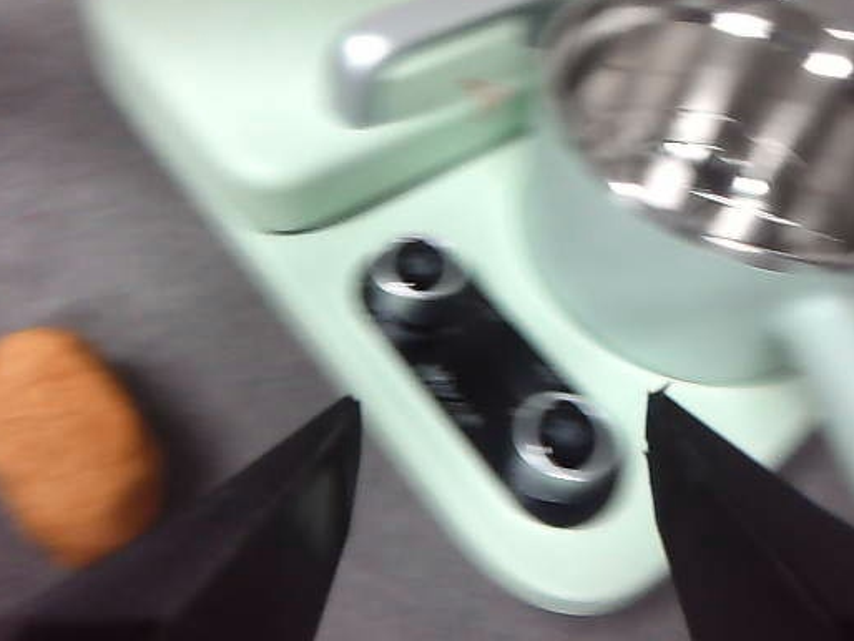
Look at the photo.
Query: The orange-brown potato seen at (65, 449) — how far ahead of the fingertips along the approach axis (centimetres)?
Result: The forward distance from the fingertips along the tool axis to the orange-brown potato seen at (65, 449) is 11.2 cm.
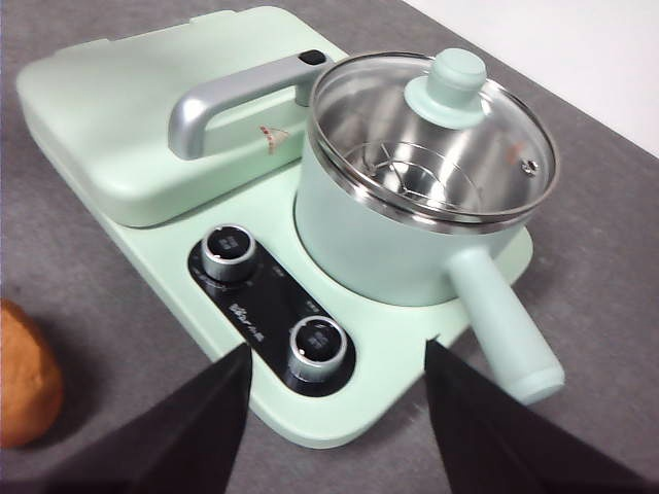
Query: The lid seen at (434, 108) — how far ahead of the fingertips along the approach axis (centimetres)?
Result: The forward distance from the fingertips along the tool axis to the lid seen at (434, 108) is 17.4 cm.
